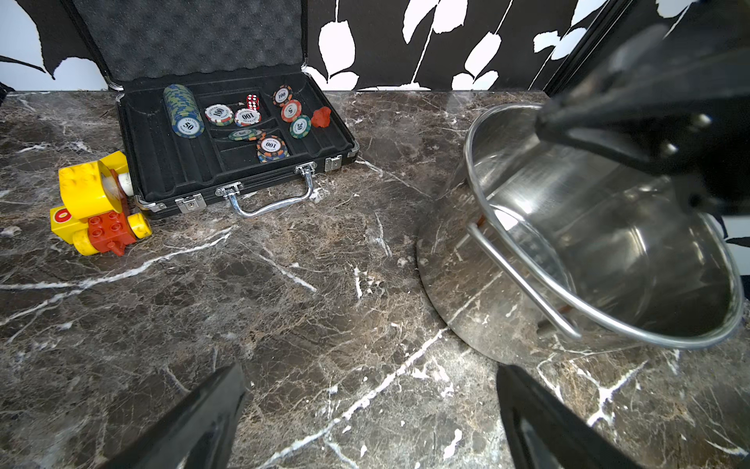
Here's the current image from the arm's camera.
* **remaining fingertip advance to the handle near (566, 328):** 5.9 centimetres
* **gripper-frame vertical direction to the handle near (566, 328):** down
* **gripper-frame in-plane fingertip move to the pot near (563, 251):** right 29.8 centimetres, down 12.3 centimetres
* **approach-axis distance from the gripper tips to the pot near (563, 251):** 28.0 centimetres
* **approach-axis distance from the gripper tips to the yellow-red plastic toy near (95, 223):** 18.7 centimetres
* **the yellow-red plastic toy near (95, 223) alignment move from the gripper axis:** left 28.8 centimetres, down 3.4 centimetres
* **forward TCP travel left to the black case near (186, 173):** 27.7 centimetres
